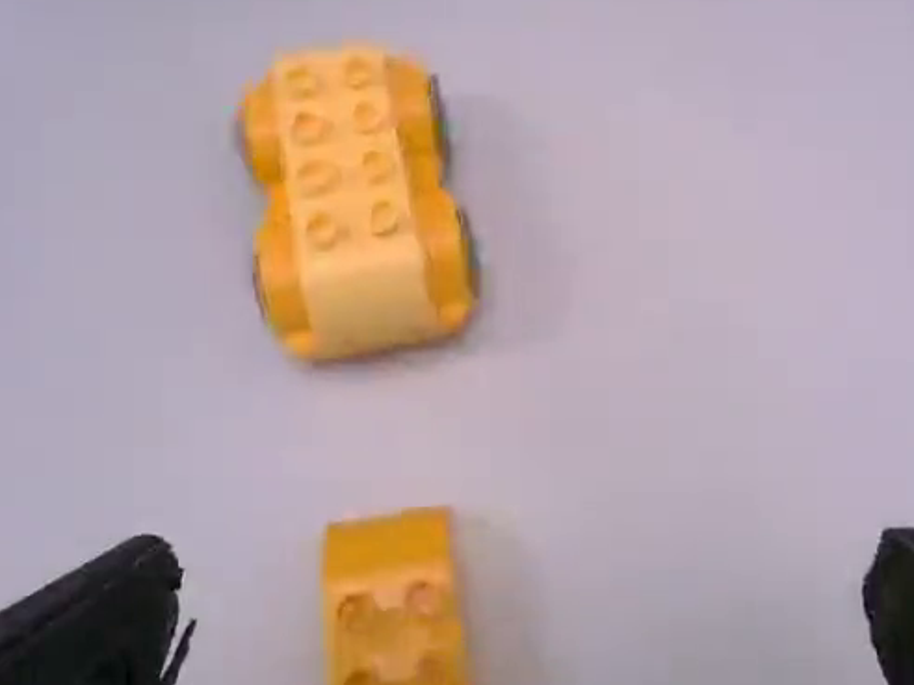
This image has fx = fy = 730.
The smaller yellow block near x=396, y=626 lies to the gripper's left.
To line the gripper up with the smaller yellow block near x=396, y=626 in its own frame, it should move 0.03 meters to the left and 0.06 meters down.
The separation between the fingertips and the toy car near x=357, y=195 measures 0.13 meters.
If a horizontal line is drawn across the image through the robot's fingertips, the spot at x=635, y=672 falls below it.
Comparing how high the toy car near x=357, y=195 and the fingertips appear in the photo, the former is higher.
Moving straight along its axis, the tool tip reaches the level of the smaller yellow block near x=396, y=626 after 0.04 meters.
